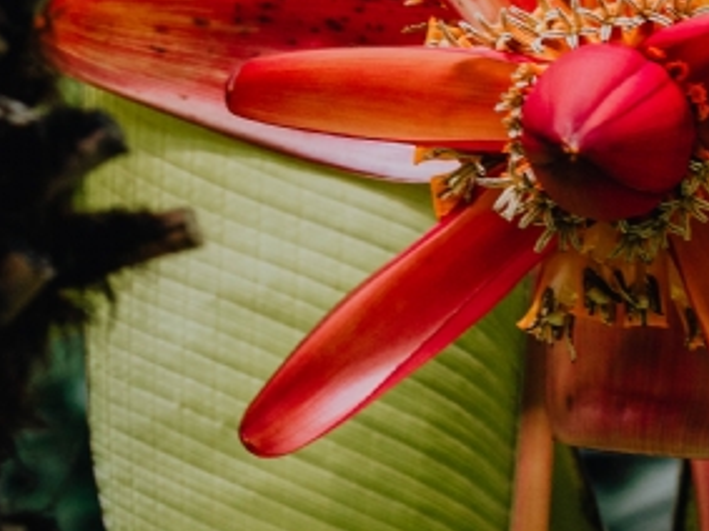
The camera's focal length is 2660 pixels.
Query: Can you tell how far the red flower petal at (229, 28) is from the camera? (Unit: centimeters)
Result: roughly 83.3 centimeters
